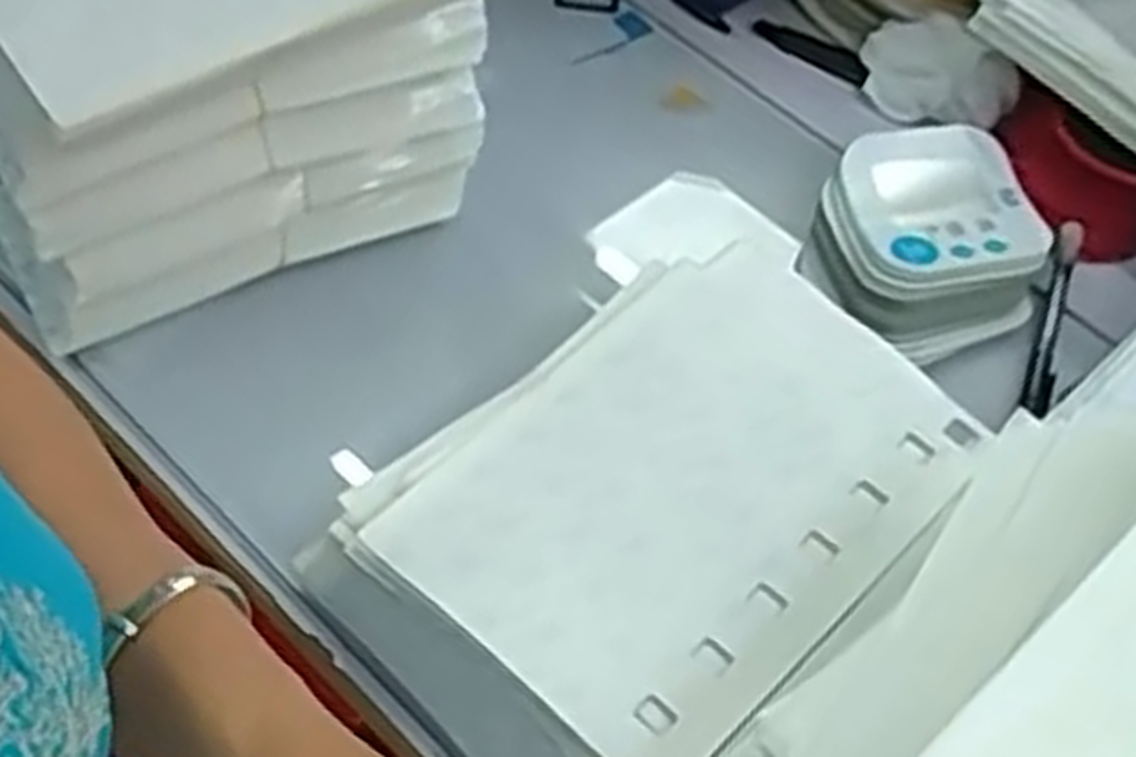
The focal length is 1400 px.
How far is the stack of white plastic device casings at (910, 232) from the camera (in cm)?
71.2
